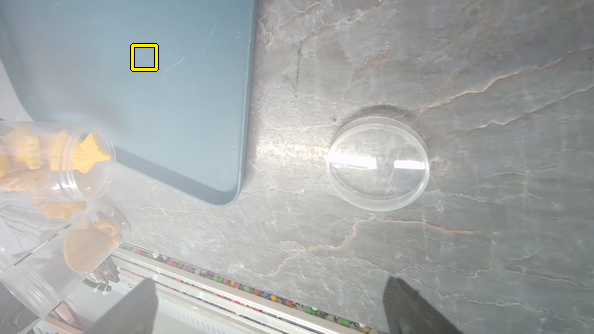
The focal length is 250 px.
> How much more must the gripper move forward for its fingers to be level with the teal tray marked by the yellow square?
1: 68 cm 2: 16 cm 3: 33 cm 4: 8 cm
2
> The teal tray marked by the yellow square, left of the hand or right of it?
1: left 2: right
1
